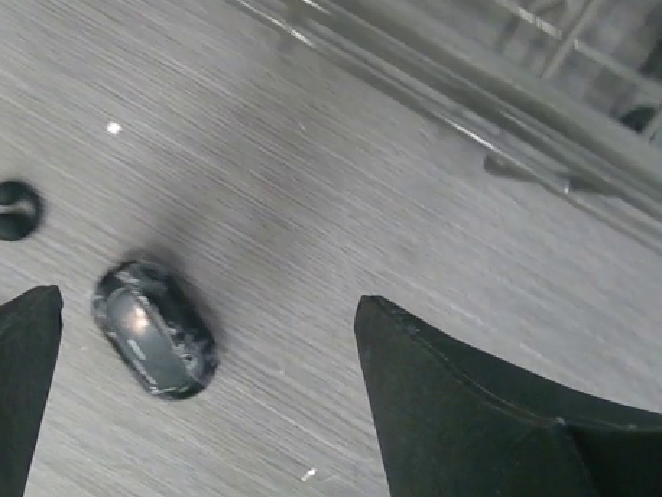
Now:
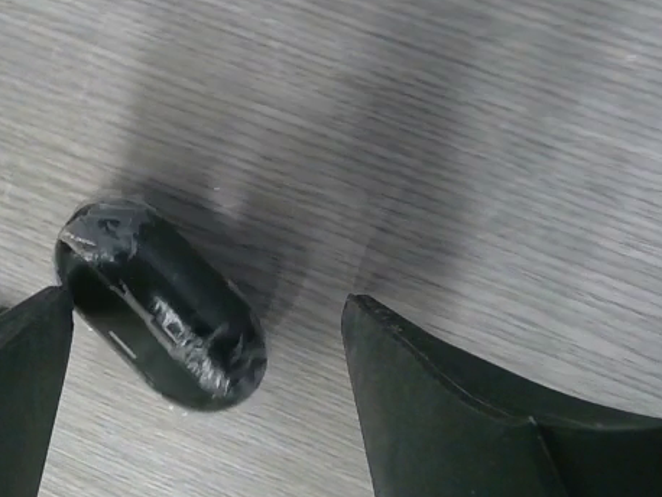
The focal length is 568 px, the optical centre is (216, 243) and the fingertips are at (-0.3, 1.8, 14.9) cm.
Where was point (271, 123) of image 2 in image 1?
[231, 236]
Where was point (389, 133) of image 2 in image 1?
[296, 254]
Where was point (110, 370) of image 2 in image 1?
[90, 378]
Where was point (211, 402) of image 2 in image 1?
[164, 403]
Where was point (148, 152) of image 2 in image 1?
[154, 239]
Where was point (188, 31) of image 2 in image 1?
[196, 177]
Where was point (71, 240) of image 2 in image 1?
[127, 279]
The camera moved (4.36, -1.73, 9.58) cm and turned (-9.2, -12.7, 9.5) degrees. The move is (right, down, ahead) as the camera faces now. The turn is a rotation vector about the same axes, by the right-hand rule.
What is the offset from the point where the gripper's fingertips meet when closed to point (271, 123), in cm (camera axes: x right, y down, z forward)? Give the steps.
Match in image 1: (231, 236)
Lens distortion: small
Without the rotation = (231, 236) rotated by (9.2, 12.7, -9.5) degrees = (352, 129)
Parallax in x = 352 - 271 = 81 px
Pixels from centre = 352 - 216 = 136 px
Depth = (focal length · move right - pixels from centre · move ahead) / parallax = (568 · 4.36 - 136 · 9.58) / 81 = (2476.48 - 1302.88) / 81 = 1173.6 / 81 = 14.5 cm
Right of the camera = (x - centre x) · depth / focal length = (271 - 216) · 14.5 / 568 = 1.4 cm
Down from the camera = (y - centre y) · depth / focal length = (123 - 243) · 14.5 / 568 = -3.1 cm
Offset = (right, down, depth) - fingertips = (1.4, -3.1, 14.5) - (-0.3, 1.8, 14.9) = (1.7, -4.9, -0.4) cm
Between the fingers? no
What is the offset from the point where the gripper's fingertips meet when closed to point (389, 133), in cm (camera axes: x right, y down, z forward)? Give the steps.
Match in image 1: (296, 254)
Lens distortion: small
Without the rotation = (296, 254) rotated by (9.2, 12.7, -9.5) degrees = (425, 135)
Parallax in x = 425 - 389 = 36 px
Pixels from centre = 425 - 216 = 209 px
Depth = (focal length · move right - pixels from centre · move ahead) / parallax = (568 · 4.36 - 209 · 9.58) / 36 = (2476.48 - 2002.22) / 36 = 474.26 / 36 = 13.2 cm
Right of the camera = (x - centre x) · depth / focal length = (389 - 216) · 13.2 / 568 = 4.0 cm
Down from the camera = (y - centre y) · depth / focal length = (133 - 243) · 13.2 / 568 = -2.6 cm
Offset = (right, down, depth) - fingertips = (4.0, -2.6, 13.2) - (-0.3, 1.8, 14.9) = (4.3, -4.4, -1.7) cm
Between the fingers? no
